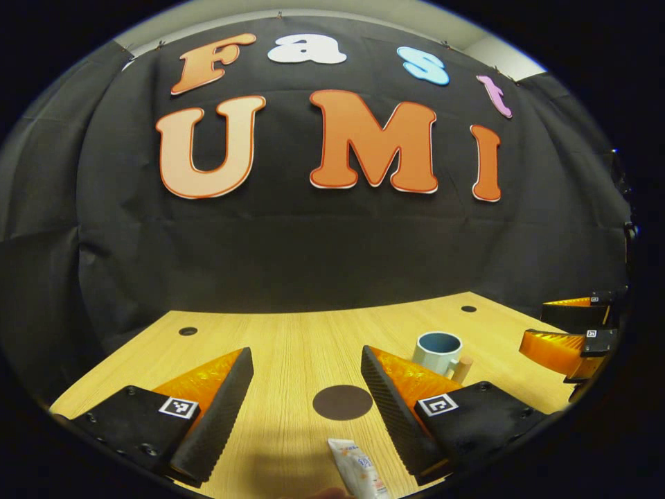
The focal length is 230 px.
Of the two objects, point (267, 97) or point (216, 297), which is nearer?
point (267, 97)

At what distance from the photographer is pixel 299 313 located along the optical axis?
1.767 feet

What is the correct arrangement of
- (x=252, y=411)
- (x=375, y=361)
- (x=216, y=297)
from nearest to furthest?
(x=375, y=361) < (x=252, y=411) < (x=216, y=297)

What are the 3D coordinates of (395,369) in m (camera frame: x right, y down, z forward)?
(0.038, 0.077, 0.105)

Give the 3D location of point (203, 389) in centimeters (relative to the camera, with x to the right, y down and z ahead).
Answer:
(-6.0, 7.9, 7.2)

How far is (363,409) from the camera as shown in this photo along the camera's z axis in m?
0.213

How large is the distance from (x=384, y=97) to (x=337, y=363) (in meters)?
0.714

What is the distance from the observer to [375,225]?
56.7 centimetres

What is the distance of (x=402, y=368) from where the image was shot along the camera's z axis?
106 mm

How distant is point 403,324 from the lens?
18.61 inches

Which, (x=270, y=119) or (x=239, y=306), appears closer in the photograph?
(x=270, y=119)

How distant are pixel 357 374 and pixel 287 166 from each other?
511mm

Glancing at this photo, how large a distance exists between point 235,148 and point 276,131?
0.358 feet

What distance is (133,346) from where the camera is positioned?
0.271m

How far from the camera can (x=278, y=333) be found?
431mm

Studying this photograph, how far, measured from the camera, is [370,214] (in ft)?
1.826

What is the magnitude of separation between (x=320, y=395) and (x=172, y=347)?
1.021 ft

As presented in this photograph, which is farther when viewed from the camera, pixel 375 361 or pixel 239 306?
pixel 239 306

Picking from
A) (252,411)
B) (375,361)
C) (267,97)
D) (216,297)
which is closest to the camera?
(375,361)

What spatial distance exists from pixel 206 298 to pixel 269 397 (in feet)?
1.346

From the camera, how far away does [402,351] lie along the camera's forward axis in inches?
14.28

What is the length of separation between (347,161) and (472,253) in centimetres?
53.8

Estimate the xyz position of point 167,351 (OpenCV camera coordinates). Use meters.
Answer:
(-0.316, 0.230, 0.295)
